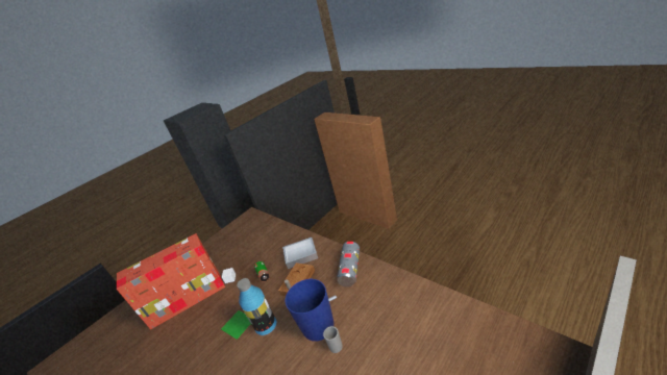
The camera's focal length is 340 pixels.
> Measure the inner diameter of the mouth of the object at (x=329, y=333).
3.0 cm
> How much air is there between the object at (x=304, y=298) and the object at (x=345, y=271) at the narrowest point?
8.0 cm
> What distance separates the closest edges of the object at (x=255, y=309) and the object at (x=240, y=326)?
1.2 cm
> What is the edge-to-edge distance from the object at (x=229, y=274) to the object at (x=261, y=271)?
6.9 cm
